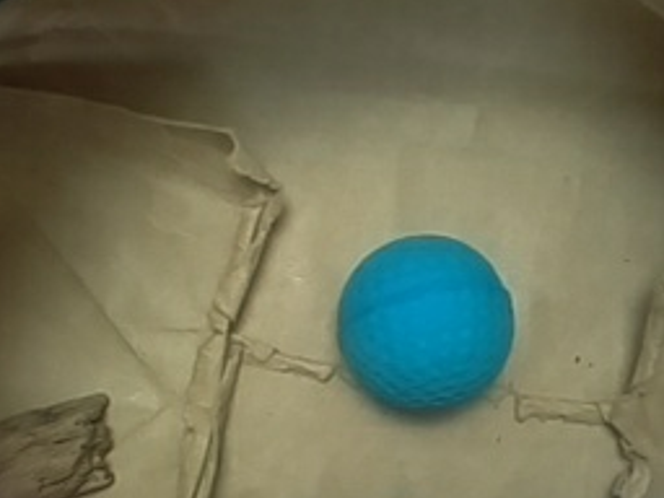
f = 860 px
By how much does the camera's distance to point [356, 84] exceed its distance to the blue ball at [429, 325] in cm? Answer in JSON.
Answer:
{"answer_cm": 3.3}
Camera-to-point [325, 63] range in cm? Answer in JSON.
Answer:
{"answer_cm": 22.4}
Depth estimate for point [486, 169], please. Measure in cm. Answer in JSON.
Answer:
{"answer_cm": 22.6}
